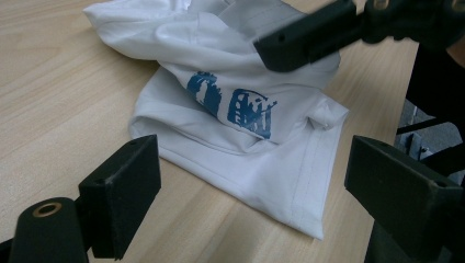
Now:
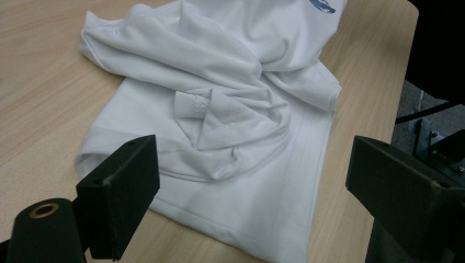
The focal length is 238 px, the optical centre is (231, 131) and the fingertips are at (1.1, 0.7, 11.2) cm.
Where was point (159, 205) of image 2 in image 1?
[198, 169]
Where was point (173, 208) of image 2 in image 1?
[210, 173]
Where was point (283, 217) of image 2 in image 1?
[302, 191]
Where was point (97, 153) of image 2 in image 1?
[149, 117]
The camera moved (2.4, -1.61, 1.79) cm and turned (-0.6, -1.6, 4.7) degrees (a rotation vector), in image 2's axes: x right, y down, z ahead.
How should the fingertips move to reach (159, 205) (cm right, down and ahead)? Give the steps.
Match in image 1: (198, 169)
Lens distortion: small
Corrected for the turn = (198, 169) rotated by (0.6, 1.6, -4.7) degrees = (208, 169)
Parallax in x = 208 - 159 = 49 px
Pixels from centre = 208 - 231 = -23 px
Depth = (focal length · move right - pixels from centre · move ahead) / parallax = (238 · 2.4 - (-23) · 1.79) / 49 = (571.2 - (-41.17)) / 49 = 612.37 / 49 = 12.5 cm
Right of the camera = (x - centre x) · depth / focal length = (159 - 231) · 12.5 / 238 = -3.8 cm
Down from the camera = (y - centre y) · depth / focal length = (205 - 131) · 12.5 / 238 = 3.9 cm
Offset = (right, down, depth) - fingertips = (-3.8, 3.9, 12.5) - (1.1, 0.7, 11.2) = (-4.9, 3.2, 1.3) cm
If I closed now, would that point be between the fingertips? no
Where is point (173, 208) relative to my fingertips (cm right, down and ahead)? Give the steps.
Match in image 1: (210, 173)
Lens distortion: small
Corrected for the turn = (210, 173) rotated by (0.6, 1.6, -4.7) degrees = (220, 172)
Parallax in x = 220 - 173 = 47 px
Pixels from centre = 220 - 231 = -11 px
Depth = (focal length · move right - pixels from centre · move ahead) / parallax = (238 · 2.4 - (-11) · 1.79) / 47 = (571.2 - (-19.69)) / 47 = 590.89 / 47 = 12.6 cm
Right of the camera = (x - centre x) · depth / focal length = (173 - 231) · 12.6 / 238 = -3.1 cm
Down from the camera = (y - centre y) · depth / focal length = (208 - 131) · 12.6 / 238 = 4.1 cm
Offset = (right, down, depth) - fingertips = (-3.1, 4.1, 12.6) - (1.1, 0.7, 11.2) = (-4.2, 3.4, 1.4) cm
If I closed now, would that point be between the fingertips? no
